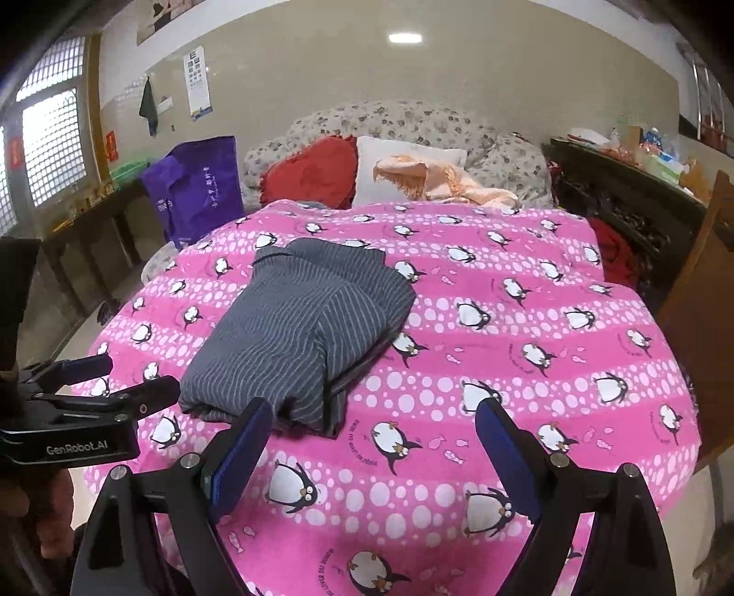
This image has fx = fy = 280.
Can you tell how far the point at (238, 167) is from the camera? (in centimetres)
From the viewpoint of this photo, the point at (238, 167) is 110.7 centimeters away.

I want to know how far the point at (219, 353) is from the camera. (in centimetres)
The point at (219, 353) has a depth from the camera of 31.6 centimeters.

What's the 3D distance the point at (238, 167) to the point at (219, 353)? (in centimetres)
The real-world distance between the point at (238, 167) and the point at (219, 353) is approximately 120.0 centimeters.

Estimate depth: the point at (447, 283). (in centimetres)
The distance from the camera to the point at (447, 283) is 44.2 centimeters.

How much more remote from the camera is the point at (484, 355) than the point at (265, 516)? (in centimetres)
The range offset of the point at (484, 355) beyond the point at (265, 516) is 14.8 centimeters.

What is the distance between the camera and the point at (141, 430)? (in centimetres)
From the lens, the point at (141, 430) is about 28.2 centimeters away.

